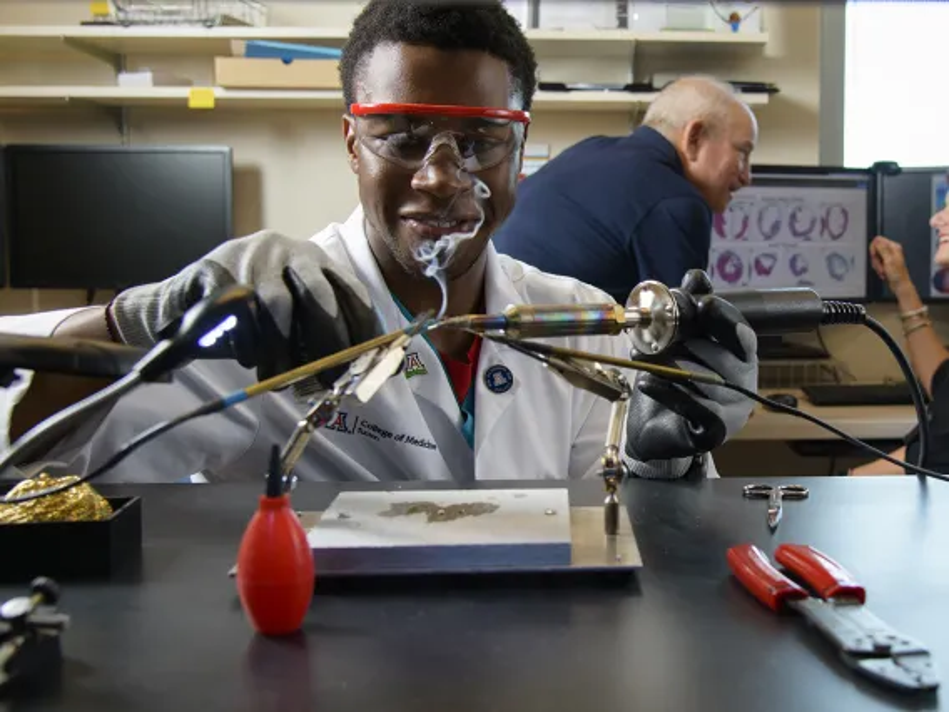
Question: Does a 16 cm opening suffice to grasp the heat-resistant glove at <281, 308> across its width? True or false?
Answer: True

Question: closer to camera: the red handled tool at <836, 612> or the black computer monitor at <114, 213>?
Answer: That would be the red handled tool.

Question: Where along the depth axis is the cardboard box, counting from the camera, in cm?
Answer: Roughly 260 cm.

Question: The heat-resistant glove at <281, 308> and the goggle lens: which of them is farther from the lens?
Answer: That's the goggle lens.

